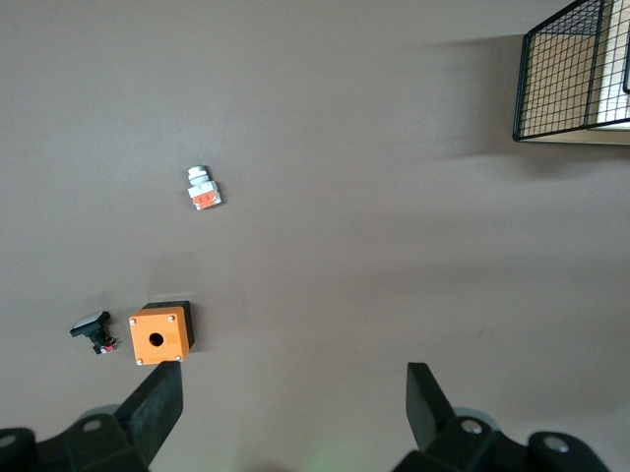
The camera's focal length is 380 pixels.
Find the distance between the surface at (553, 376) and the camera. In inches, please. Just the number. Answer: 26.3
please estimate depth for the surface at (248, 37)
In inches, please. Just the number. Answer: 22.1
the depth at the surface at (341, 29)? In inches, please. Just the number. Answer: 22.2
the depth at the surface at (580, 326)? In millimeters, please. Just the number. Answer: 655
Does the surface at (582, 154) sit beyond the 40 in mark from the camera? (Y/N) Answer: N
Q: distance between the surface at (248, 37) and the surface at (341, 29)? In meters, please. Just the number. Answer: 0.138
